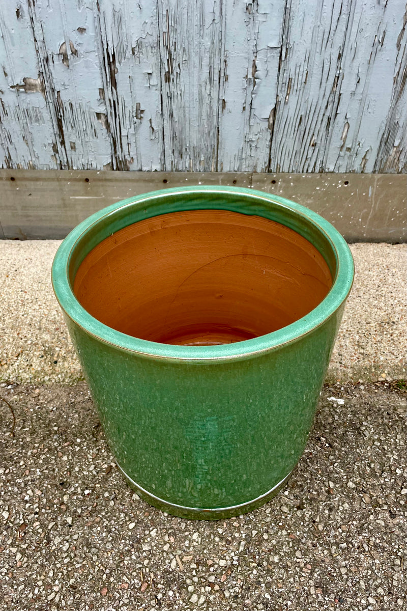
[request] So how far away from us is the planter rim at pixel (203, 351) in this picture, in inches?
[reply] 30.7
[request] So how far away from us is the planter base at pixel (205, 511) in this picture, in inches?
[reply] 39.2
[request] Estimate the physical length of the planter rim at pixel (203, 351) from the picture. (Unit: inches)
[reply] 14.4
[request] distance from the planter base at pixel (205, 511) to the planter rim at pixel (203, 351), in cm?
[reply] 33.0
